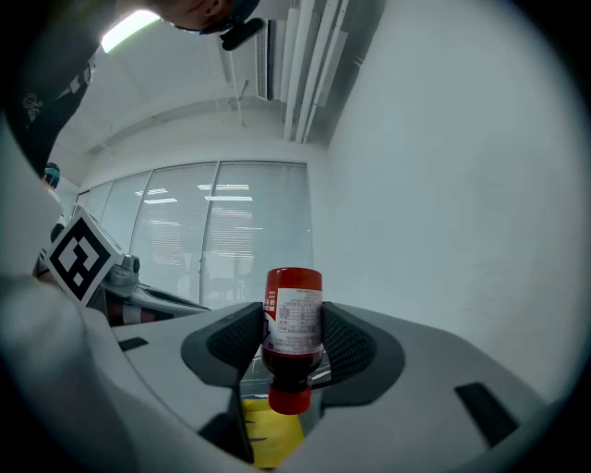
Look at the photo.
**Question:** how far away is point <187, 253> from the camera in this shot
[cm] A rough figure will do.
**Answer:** Around 120 centimetres.

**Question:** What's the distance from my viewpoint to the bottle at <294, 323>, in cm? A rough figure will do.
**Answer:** Around 9 centimetres.

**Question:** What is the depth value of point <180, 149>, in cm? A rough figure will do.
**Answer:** Around 148 centimetres.

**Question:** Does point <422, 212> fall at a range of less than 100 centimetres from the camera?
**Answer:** Yes.

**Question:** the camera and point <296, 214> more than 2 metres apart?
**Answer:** No.

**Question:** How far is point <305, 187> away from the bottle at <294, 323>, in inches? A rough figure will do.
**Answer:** Around 63 inches.

